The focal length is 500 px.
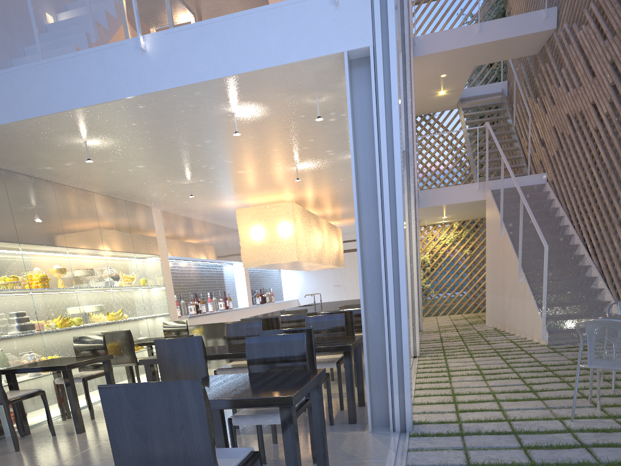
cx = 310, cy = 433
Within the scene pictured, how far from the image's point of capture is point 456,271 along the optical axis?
274 inches

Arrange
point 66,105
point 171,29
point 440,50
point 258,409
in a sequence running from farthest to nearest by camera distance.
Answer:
point 440,50 → point 66,105 → point 171,29 → point 258,409

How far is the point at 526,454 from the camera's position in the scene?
1.49m

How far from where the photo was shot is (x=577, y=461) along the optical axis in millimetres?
1397

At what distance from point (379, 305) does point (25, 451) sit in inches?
61.6

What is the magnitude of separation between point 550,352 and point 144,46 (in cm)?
272

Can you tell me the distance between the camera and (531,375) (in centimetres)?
257

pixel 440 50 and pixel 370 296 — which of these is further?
pixel 440 50

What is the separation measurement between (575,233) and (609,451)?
348 centimetres

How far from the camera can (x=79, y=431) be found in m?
2.30

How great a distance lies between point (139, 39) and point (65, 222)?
1419 mm

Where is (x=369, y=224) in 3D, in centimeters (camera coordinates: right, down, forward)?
(20, -73, 173)

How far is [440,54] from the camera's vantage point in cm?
475

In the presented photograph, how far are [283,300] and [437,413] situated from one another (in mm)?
5757

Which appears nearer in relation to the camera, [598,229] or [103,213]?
[103,213]

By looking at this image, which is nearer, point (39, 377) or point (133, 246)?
point (39, 377)

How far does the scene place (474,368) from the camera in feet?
9.67

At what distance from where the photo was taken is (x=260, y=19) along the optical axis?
156 cm

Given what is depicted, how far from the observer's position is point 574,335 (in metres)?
3.47

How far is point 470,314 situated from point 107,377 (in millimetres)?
5674

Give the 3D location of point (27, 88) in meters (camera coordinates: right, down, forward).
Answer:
(-1.01, -1.23, 1.78)

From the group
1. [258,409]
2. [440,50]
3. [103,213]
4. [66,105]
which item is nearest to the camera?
[258,409]

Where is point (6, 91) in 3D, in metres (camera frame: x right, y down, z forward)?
(-1.10, -1.23, 1.80)
